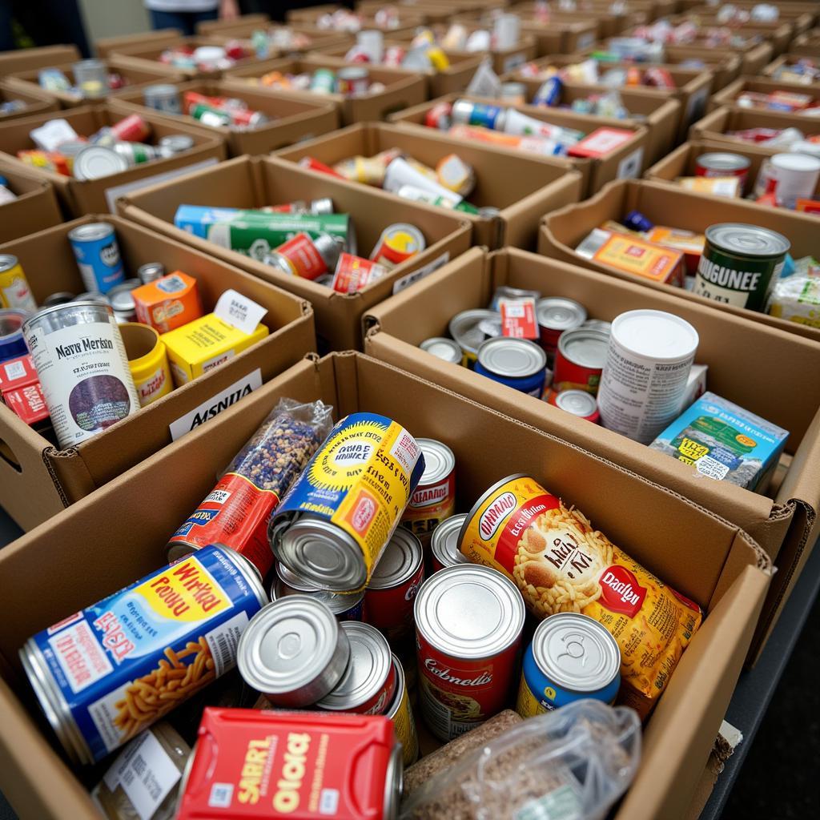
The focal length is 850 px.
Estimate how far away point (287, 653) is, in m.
0.543
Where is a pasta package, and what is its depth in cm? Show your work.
Position in the image: (582, 580)
Endpoints: (482, 497), (679, 659)
Apparent span = sqrt((679 - 482)**2 + (659 - 497)**2) = 255 px
Real span ~ 18.6 cm
Distance = focal length * real span / apparent span = 850 * 18.6 / 255 = 62.0 cm
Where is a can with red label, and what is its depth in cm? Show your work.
Position in the image: (466, 646)
Endpoints: (456, 737), (476, 566)
Apparent span = sqrt((476 - 456)**2 + (737 - 566)**2) = 172 px
Real span ~ 12.1 cm
Distance = focal length * real span / apparent span = 850 * 12.1 / 172 = 59.8 cm
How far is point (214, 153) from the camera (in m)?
1.131
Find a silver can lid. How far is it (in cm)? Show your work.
Position in the image: (293, 651)
Endpoints: (242, 676), (339, 629)
Apparent span = sqrt((339 - 242)**2 + (676 - 629)**2) = 108 px
Real span ~ 6.9 cm
Distance = focal length * real span / apparent span = 850 * 6.9 / 108 = 54.3 cm
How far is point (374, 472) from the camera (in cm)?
60.7
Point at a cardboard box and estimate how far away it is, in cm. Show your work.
Position in the image: (306, 186)
Endpoints: (122, 201), (461, 252)
Apparent span = sqrt((461 - 122)**2 + (252 - 201)**2) = 343 px
Real span ~ 39.8 cm
Distance = focal length * real span / apparent span = 850 * 39.8 / 343 = 98.6 cm
